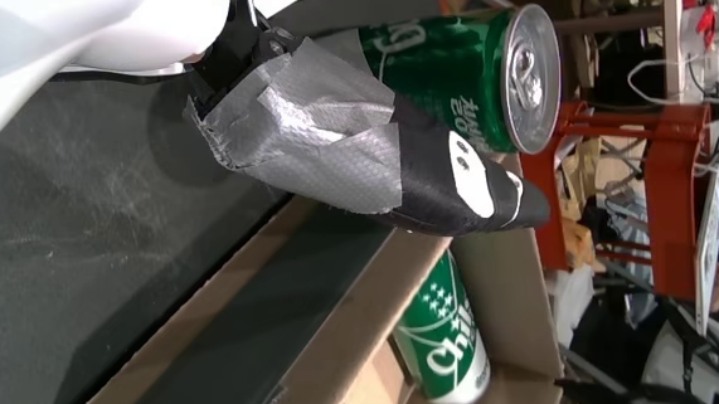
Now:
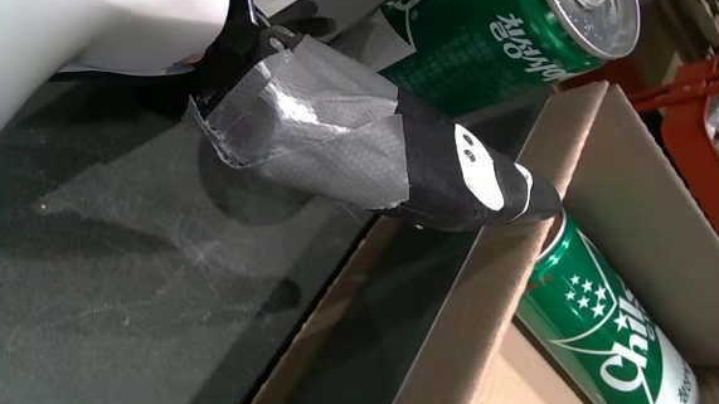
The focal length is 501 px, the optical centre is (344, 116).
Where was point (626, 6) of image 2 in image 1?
[550, 108]
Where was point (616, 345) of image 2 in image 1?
[445, 340]
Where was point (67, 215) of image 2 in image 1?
[15, 145]
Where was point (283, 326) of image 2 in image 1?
[188, 279]
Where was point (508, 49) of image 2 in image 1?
[458, 122]
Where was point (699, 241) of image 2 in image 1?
[530, 276]
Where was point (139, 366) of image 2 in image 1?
[53, 296]
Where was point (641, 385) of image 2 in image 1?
[453, 371]
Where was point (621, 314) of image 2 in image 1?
[457, 317]
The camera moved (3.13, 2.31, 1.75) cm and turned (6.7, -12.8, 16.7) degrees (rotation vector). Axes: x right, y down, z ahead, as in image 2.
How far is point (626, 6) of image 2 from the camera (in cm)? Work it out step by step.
Same point in image 1: (550, 108)
Lens distortion: small
Without the rotation = (550, 108) rotated by (-6.7, 12.8, -16.7) degrees = (690, 85)
Parallax in y = 85 - 6 = 79 px
Pixels from centre = 85 - 116 = -31 px
Depth = (focal length × move down - pixels from centre × move ahead) / parallax = (501 × 2.31 - (-31) × 1.75) / 79 = (1157.31 - (-54.25)) / 79 = 1211.56 / 79 = 15.3 cm
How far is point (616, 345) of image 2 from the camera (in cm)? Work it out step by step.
Same point in image 1: (445, 340)
Lens distortion: small
Without the rotation = (445, 340) rotated by (-6.7, 12.8, -16.7) degrees = (660, 376)
Parallax in x = 660 - 616 = 44 px
Pixels from centre = 660 - 344 = 316 px
Depth = (focal length × move right - pixels from centre × move ahead) / parallax = (501 × 3.13 - 316 × 1.75) / 44 = (1568.13 - 553) / 44 = 1015.13 / 44 = 23.1 cm
